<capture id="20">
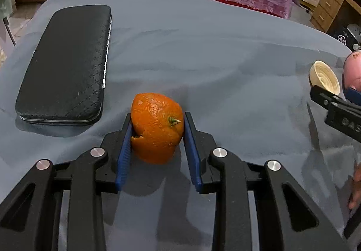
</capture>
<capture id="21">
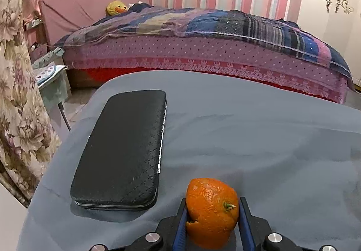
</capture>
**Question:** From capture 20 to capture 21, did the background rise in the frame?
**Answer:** no

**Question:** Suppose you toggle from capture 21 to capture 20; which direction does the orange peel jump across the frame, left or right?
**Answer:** left

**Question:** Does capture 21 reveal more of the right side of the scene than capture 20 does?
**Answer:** no

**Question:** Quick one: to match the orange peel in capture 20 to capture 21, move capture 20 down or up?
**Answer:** down

